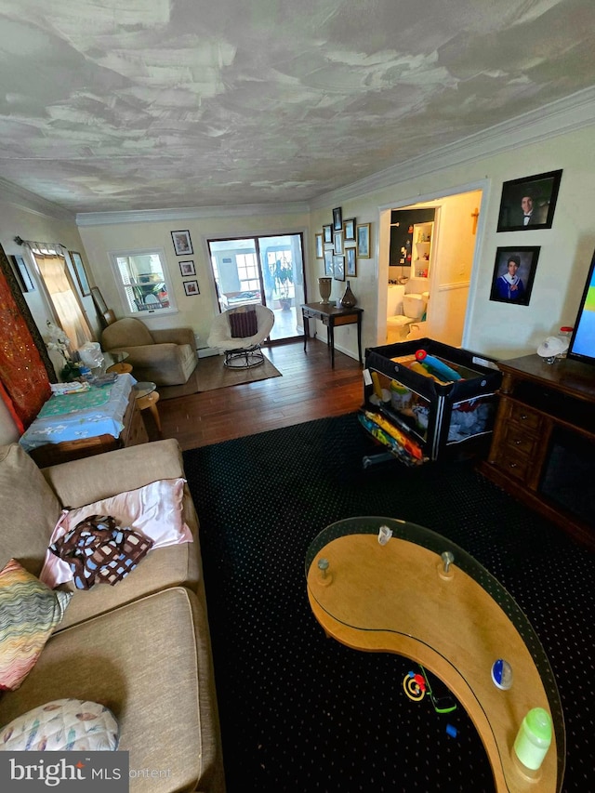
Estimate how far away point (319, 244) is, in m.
5.074
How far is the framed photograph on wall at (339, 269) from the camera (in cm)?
461.1
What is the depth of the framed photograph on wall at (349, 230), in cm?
412.5
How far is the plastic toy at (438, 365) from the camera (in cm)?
250.3
